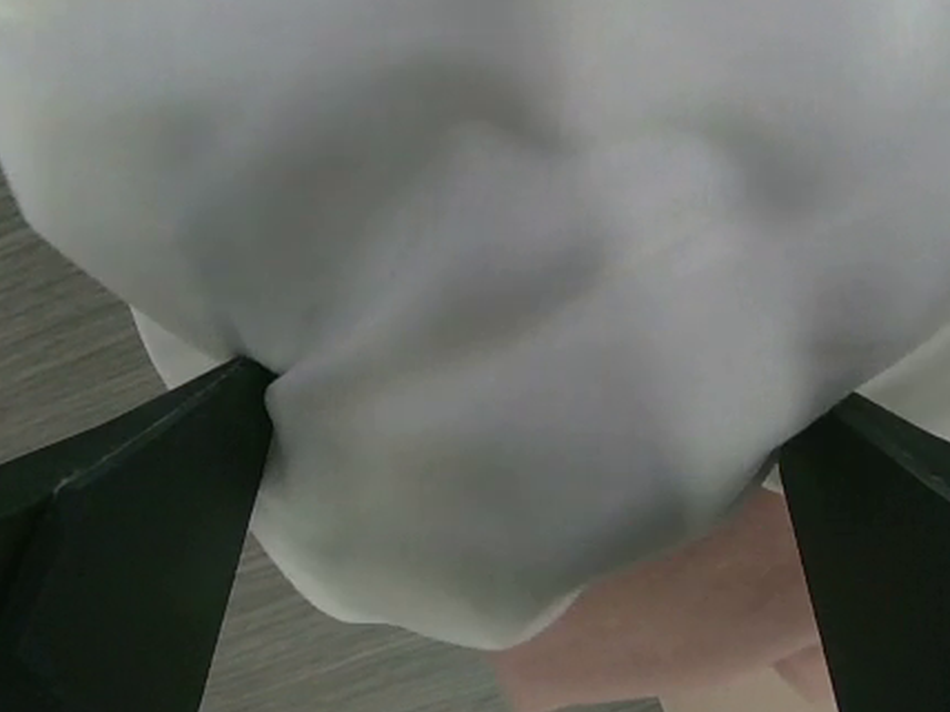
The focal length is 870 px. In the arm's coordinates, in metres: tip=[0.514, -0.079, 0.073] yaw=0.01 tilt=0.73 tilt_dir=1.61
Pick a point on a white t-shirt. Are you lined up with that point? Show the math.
White t-shirt: at (598, 109)
Spot straight below the gripper: (517, 381)
Offset right in the image ≈ 0.011 m
Offset up in the image ≈ 0.044 m
Image right, in the arm's axes = (cos(yaw), sin(yaw)) = (cos(0.01), sin(0.01)) = (1.000, 0.010)
Image up, in the arm's axes = (-sin(yaw), cos(yaw)) = (-0.010, 1.000)
Move = offset right · image right + offset up · image up = 0.011 · (1.000, 0.010) + 0.044 · (-0.010, 1.000) = (0.011, 0.044) m
Target = tip + move = (0.514, -0.079) + (0.011, 0.044) = (0.525, -0.035) m
Distance to move = √(0.011² + 0.044²) = 0.045 m
Lined up (within 0.02 m)? 0.045 ≥ 0.02, so no
